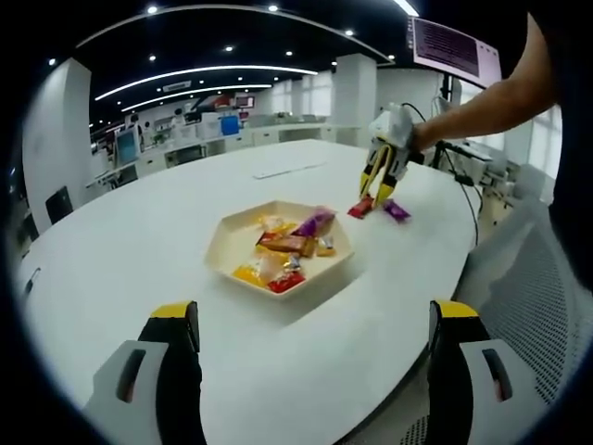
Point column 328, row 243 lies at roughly 29.1 centimeters from the camera.
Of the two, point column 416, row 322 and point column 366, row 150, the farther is point column 366, row 150.
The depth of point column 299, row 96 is 559.0 centimeters.
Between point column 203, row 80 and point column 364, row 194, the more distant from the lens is point column 203, row 80.
